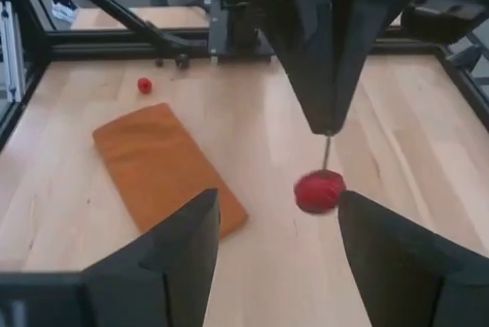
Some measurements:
Fingertips: closer than 2 inches to the red cherry-like fruit seen at (319, 187)? (Y/N) Y
